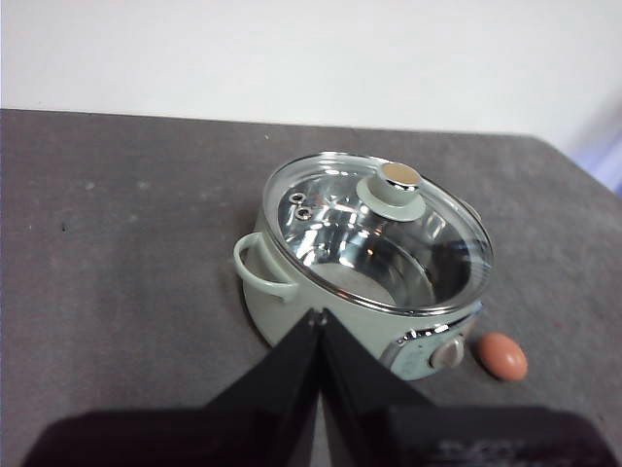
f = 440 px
Would you advise leaving a bigger empty area for the lid at (374,233) than for the small brown-orange egg at (503,359) on a desk?
yes
Once the photo is flipped top to bottom, which side of the frame holds the round knob at (448,355), right or left?
right
After a quarter turn clockwise, is the lid at (374,233) above or below the small brown-orange egg at (503,359)?
above
Would someone be mistaken to describe the round knob at (448,355) as bigger than the lid at (374,233)?
yes
Sweeping upward from the bottom border of the picture, would the lid at (374,233) be reached before the round knob at (448,355)?
no
Of the left or right border of the picture, which does the round knob at (448,355) sit away from?
left
